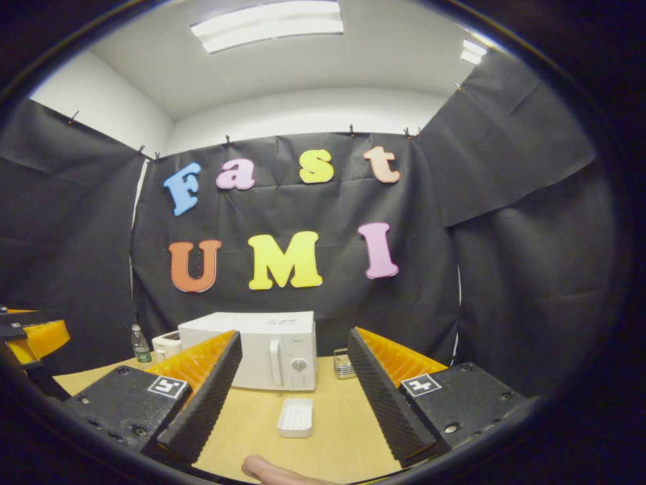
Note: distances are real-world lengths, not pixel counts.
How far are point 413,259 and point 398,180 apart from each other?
504 millimetres

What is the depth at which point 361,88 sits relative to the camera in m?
1.57

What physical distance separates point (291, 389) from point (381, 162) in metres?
1.32

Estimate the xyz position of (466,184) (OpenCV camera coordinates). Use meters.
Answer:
(0.759, -0.335, 0.911)

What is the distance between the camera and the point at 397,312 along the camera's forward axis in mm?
1006

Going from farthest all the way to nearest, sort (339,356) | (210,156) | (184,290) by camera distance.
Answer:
(210,156)
(184,290)
(339,356)

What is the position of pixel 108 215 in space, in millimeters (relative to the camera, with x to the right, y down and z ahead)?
(-1244, -199, 795)

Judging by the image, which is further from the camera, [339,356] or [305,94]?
[305,94]

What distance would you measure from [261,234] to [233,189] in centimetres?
35.4

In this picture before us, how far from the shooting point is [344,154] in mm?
1233

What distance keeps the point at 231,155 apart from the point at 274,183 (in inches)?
14.93

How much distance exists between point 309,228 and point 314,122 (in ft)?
3.42

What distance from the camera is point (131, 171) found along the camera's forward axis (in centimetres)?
92.5

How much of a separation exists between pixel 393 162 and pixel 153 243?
4.911ft

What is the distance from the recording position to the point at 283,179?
118.2 centimetres

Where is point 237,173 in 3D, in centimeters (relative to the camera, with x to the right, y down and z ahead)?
(-49.0, -46.8, 114.7)

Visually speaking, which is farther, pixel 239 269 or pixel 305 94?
pixel 305 94

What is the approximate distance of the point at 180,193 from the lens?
1.04m

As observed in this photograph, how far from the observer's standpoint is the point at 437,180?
1138 mm

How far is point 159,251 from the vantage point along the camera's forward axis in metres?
0.93

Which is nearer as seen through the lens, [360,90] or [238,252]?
[238,252]

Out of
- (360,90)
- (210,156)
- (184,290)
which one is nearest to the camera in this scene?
(184,290)

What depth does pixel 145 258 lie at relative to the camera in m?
0.89
